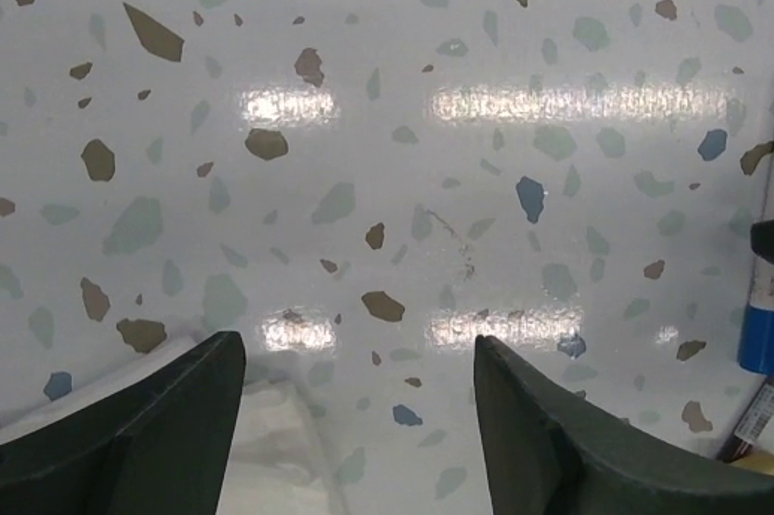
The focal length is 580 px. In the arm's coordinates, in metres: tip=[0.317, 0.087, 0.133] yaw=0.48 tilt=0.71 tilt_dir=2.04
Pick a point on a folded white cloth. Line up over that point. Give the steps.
Folded white cloth: at (275, 481)
Spot straight below the gripper: (365, 265)
Offset right in the image ≈ -0.039 m
Offset up in the image ≈ -0.092 m
Image right, in the arm's axes = (cos(yaw), sin(yaw)) = (cos(0.48), sin(0.48)) = (0.887, 0.462)
Image up, in the arm's axes = (-sin(yaw), cos(yaw)) = (-0.462, 0.887)
Move = offset right · image right + offset up · image up = -0.039 · (0.887, 0.462) + (-0.092) · (-0.462, 0.887) = (0.008, -0.100) m
New position = tip + move = (0.317, 0.087) + (0.008, -0.100) = (0.325, -0.013) m
Distance to move = √(0.008² + (-0.100)²) = 0.100 m
Lined up already (within 0.02 m)? 0.100 ≥ 0.02, so no
